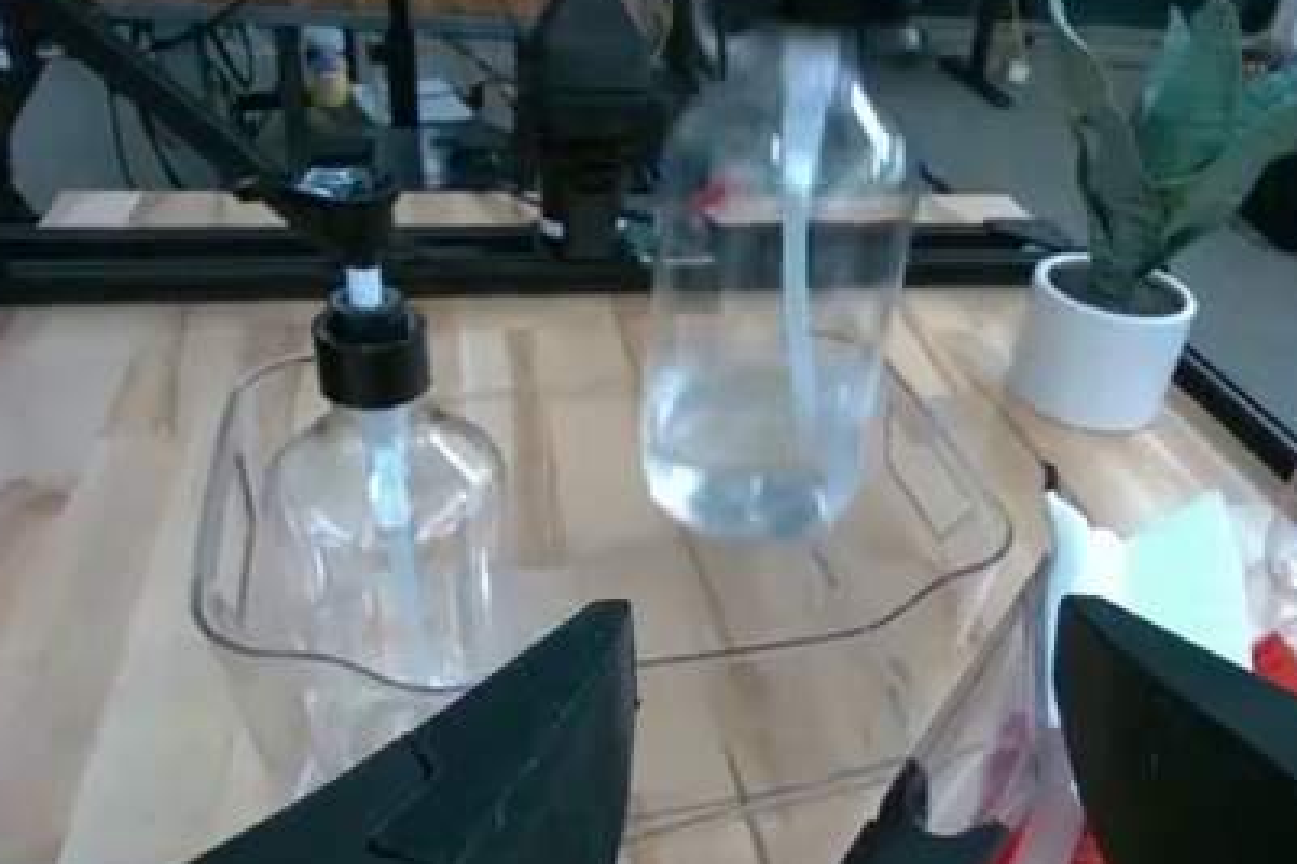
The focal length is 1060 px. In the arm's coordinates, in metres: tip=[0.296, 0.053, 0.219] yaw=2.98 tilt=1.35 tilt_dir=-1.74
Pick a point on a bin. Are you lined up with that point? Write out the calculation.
Bin: pixel (771, 749)
Spot straight below the gripper: below the picture
Offset right in the picture ≈ 0.000 m
Offset up in the picture ≈ 0.201 m
Picture right, in the arm's axes = (cos(yaw), sin(yaw)) = (cos(2.98), sin(2.98)) = (-0.987, 0.161)
Picture up, in the arm's axes = (-sin(yaw), cos(yaw)) = (-0.161, -0.987)
Move = offset right × picture right + offset up × picture up = 0.000 × (-0.987, 0.161) + 0.201 × (-0.161, -0.987) = (-0.032, -0.198) m
Target = tip + move = (0.296, 0.053) + (-0.032, -0.198) = (0.264, -0.145) m
Distance to move = √((-0.032)² + (-0.198)²) = 0.201 m
Lined up (within 0.02 m)? 0.201 ≥ 0.02, so no
